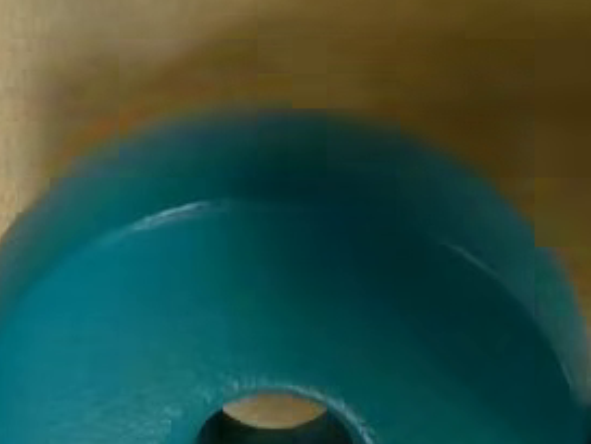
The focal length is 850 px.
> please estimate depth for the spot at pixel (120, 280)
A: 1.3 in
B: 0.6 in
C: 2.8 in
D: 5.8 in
C: 2.8 in
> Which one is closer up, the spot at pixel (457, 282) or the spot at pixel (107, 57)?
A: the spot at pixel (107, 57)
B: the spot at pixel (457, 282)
B: the spot at pixel (457, 282)
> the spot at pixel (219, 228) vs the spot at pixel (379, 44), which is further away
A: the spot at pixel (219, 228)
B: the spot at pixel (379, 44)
B: the spot at pixel (379, 44)
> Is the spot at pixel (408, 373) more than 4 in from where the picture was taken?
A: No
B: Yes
A: No
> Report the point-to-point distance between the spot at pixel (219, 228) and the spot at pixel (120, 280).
0.4 in
